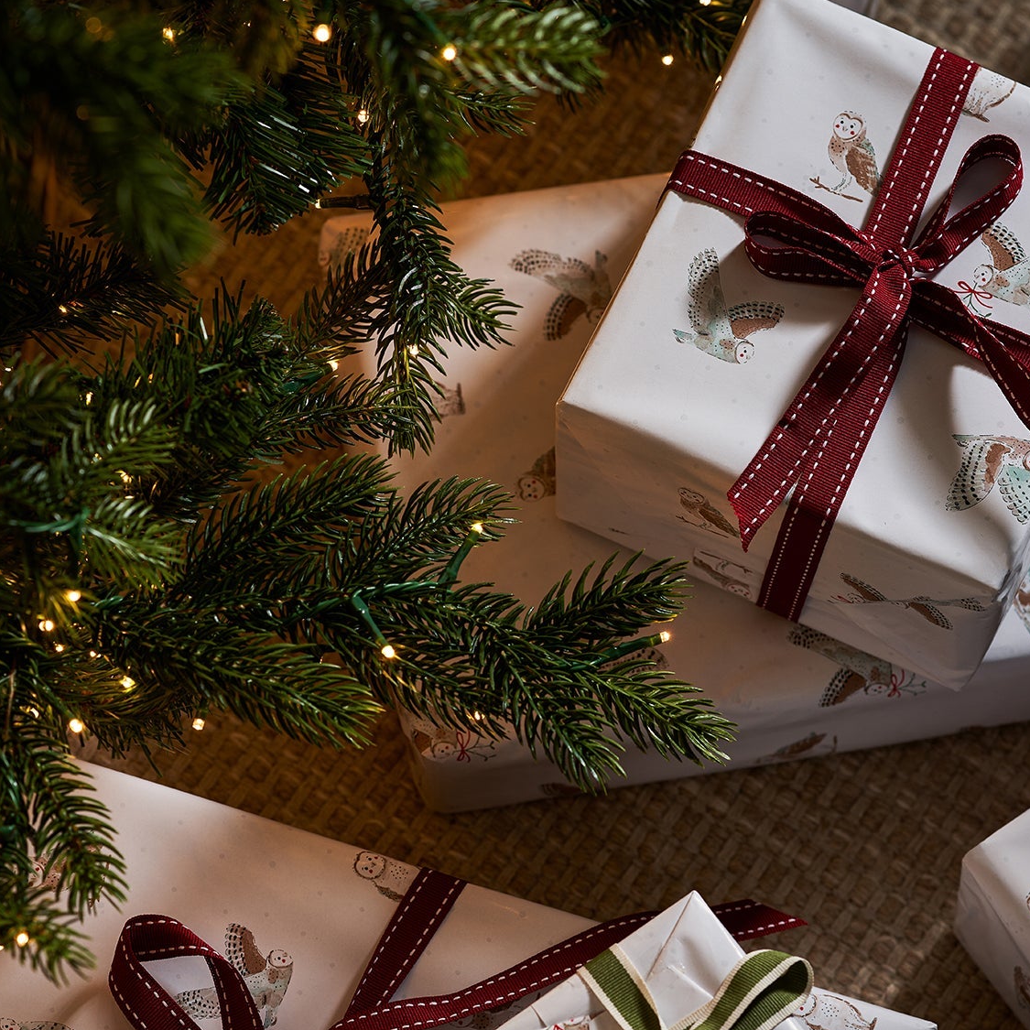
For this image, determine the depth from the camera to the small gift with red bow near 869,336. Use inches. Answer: 30.4 inches
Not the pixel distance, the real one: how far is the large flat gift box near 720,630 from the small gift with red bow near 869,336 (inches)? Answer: 5.5 inches
